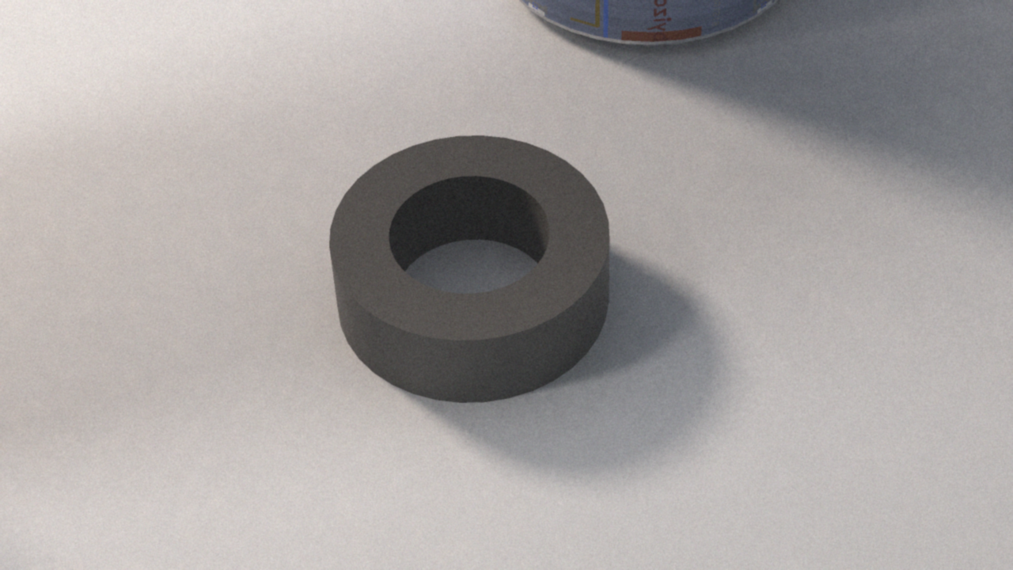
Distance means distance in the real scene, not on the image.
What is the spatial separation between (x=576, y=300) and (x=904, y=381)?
0.221 feet

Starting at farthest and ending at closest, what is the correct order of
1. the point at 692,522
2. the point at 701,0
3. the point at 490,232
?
the point at 701,0 → the point at 490,232 → the point at 692,522

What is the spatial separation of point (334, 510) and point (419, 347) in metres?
0.035

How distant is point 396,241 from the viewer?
0.416 metres

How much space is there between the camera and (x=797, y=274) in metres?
0.423

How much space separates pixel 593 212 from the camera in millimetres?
410

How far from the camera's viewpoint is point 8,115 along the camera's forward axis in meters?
0.462

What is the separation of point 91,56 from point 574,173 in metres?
0.127

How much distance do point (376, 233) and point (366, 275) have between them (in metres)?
0.011

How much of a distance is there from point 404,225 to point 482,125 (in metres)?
0.046

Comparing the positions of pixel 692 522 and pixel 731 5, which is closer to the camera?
pixel 692 522

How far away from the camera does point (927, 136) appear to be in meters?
0.449

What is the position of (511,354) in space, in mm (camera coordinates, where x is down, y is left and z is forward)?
(13, -1, 394)

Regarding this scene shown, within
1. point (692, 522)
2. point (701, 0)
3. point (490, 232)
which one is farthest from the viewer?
point (701, 0)

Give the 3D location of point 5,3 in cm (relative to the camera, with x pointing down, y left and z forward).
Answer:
(-6.7, 11.9, 48.8)

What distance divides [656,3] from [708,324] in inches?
3.23

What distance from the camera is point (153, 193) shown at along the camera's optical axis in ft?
1.457

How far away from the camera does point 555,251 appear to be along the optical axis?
15.89 inches

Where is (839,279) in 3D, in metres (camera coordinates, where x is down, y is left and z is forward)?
(-0.001, -0.068, 0.422)

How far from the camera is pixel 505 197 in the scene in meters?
0.421

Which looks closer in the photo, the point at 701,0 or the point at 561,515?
the point at 561,515

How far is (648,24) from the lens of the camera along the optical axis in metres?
0.461

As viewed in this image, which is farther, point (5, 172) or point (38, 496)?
point (5, 172)
